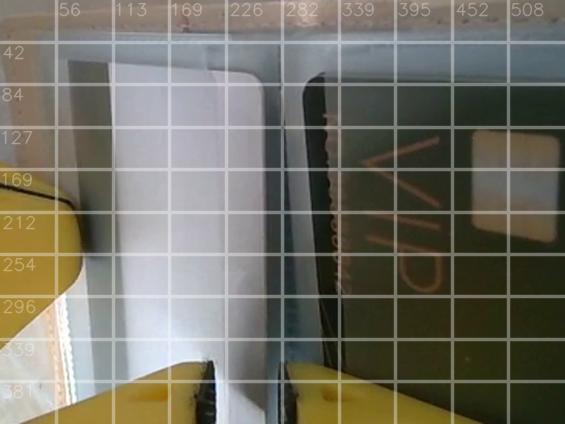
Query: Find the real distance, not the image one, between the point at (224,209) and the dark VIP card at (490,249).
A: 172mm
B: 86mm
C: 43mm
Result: C
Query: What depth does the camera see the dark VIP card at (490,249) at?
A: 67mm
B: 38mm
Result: A
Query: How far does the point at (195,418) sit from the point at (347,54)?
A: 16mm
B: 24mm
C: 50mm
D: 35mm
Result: C
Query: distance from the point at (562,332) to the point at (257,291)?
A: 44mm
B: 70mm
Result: A
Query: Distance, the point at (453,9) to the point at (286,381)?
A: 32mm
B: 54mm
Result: B
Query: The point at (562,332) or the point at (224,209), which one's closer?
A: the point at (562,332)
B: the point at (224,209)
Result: A
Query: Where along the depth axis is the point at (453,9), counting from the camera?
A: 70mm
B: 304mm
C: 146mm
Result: A
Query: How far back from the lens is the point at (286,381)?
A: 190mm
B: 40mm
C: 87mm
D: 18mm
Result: C
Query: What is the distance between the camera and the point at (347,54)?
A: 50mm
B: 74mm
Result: B
